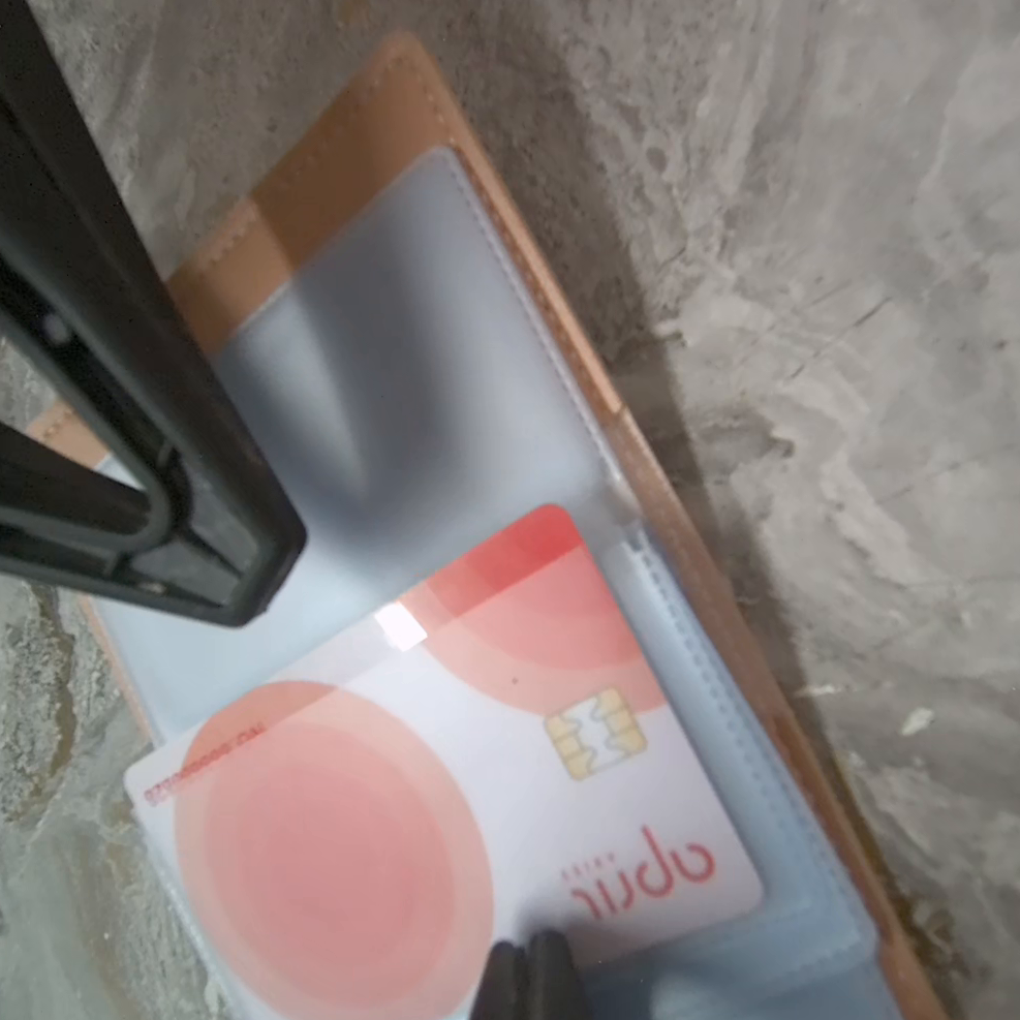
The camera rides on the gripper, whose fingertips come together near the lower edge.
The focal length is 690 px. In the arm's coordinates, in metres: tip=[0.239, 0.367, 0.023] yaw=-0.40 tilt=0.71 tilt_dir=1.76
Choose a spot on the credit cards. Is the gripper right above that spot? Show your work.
Credit cards: pixel (434, 791)
Where the gripper would land: (546, 948)
Gap right in the image ~ -0.010 m
Gap up in the image ~ 0.024 m
Image right, in the arm's axes = (cos(yaw), sin(yaw)) = (cos(-0.40), sin(-0.40)) = (0.921, -0.389)
Image up, in the arm's axes = (-sin(yaw), cos(yaw)) = (0.389, 0.921)
Move = gap right * image right + gap up * image up = -0.010 * (0.921, -0.389) + 0.024 * (0.389, 0.921) = (0.000, 0.026) m
Goal = tip + move = (0.239, 0.367) + (0.000, 0.026) = (0.239, 0.393) m
Distance to move = sqrt(0.000**2 + 0.026**2) = 0.026 m
Lined up (within 0.02 m)? 0.026 >= 0.02, so no
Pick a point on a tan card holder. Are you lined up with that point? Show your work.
Tan card holder: pixel (676, 532)
Where the gripper would land: (546, 948)
Gap right in the image ~ 0.023 m
Gap up in the image ~ 0.055 m
Image right, in the arm's axes = (cos(yaw), sin(yaw)) = (cos(-0.40), sin(-0.40)) = (0.921, -0.389)
Image up, in the arm's axes = (-sin(yaw), cos(yaw)) = (0.389, 0.921)
Move = gap right * image right + gap up * image up = 0.023 * (0.921, -0.389) + 0.055 * (0.389, 0.921) = (0.043, 0.042) m
Goal = tip + move = (0.239, 0.367) + (0.043, 0.042) = (0.282, 0.409) m
Distance to move = sqrt(0.043**2 + 0.042**2) = 0.060 m
Lined up (within 0.02 m)? 0.060 >= 0.02, so no
